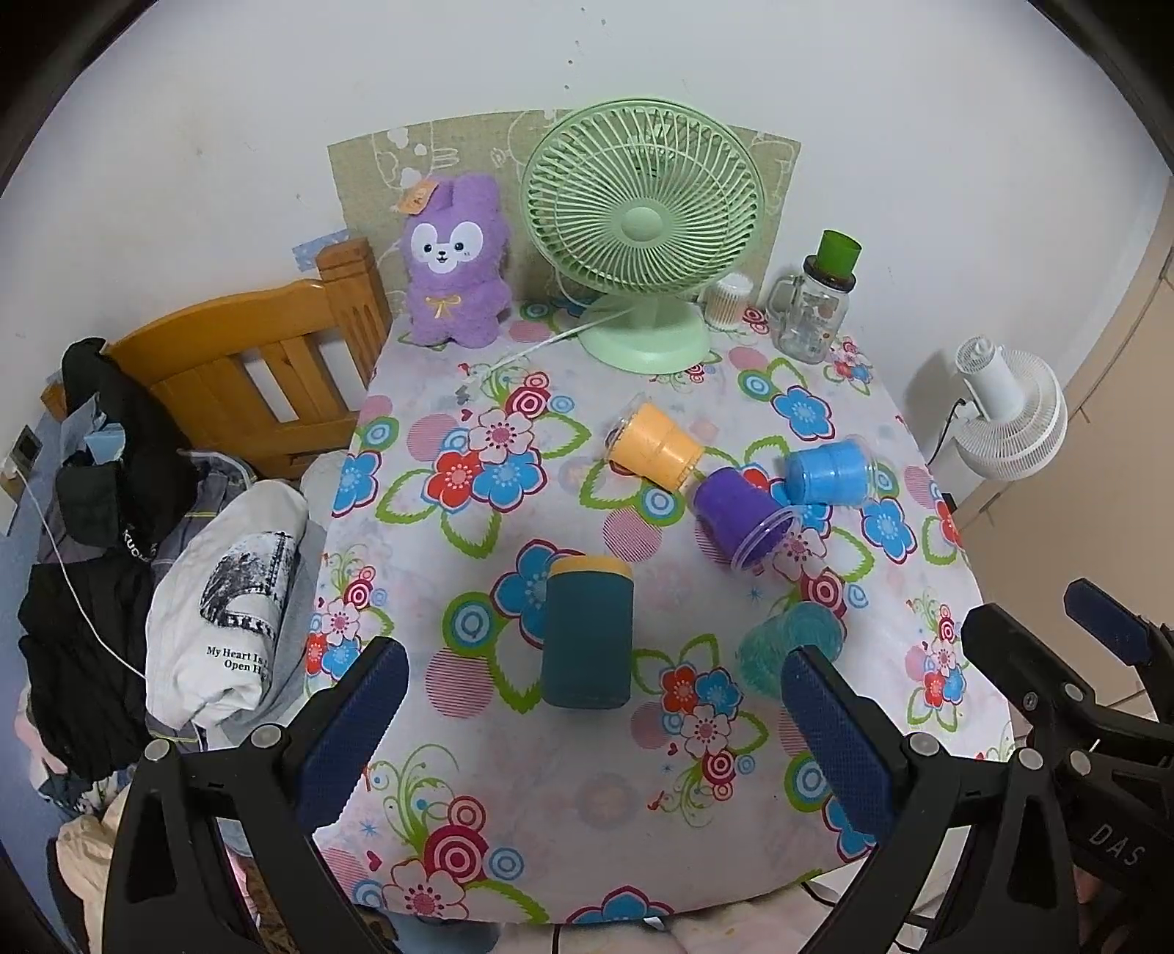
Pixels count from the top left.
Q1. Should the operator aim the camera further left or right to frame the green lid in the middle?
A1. Right

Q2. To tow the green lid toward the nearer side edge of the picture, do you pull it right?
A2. Yes

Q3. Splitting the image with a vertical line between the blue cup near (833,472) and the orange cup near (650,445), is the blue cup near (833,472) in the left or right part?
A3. Right

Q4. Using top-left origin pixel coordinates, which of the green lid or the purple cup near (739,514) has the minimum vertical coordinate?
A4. The green lid

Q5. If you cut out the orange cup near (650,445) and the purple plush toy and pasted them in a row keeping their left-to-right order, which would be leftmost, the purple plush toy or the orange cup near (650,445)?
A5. The purple plush toy

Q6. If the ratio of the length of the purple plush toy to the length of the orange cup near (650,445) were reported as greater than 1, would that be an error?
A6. No

